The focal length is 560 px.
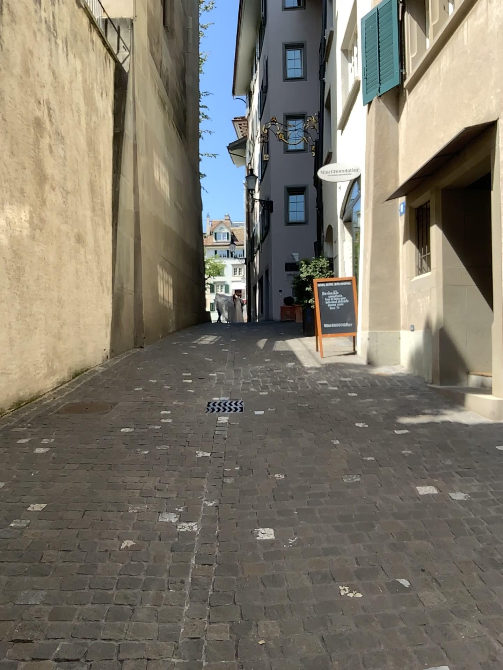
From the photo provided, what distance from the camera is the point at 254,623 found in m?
2.15

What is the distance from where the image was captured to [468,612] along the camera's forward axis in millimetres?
2160

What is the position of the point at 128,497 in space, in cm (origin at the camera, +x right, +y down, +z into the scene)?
(-72, 95, 326)

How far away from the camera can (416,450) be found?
12.9 feet

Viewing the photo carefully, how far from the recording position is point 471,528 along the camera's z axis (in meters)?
2.81

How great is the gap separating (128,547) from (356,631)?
1151mm

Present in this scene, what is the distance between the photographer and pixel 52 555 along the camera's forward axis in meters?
2.62

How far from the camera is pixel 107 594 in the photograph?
7.59 ft

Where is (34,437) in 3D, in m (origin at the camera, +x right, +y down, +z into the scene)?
(-1.68, 0.80, 4.32)

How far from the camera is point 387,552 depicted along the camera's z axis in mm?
2613

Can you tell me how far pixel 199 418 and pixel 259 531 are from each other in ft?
6.87

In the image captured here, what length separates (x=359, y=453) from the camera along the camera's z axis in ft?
13.0

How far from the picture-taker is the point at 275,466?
3.77 meters

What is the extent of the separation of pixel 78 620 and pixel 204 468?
1.65 m

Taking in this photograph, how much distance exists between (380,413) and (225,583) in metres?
2.79

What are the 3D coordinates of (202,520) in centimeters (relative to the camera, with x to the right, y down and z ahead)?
(-27, 100, 299)
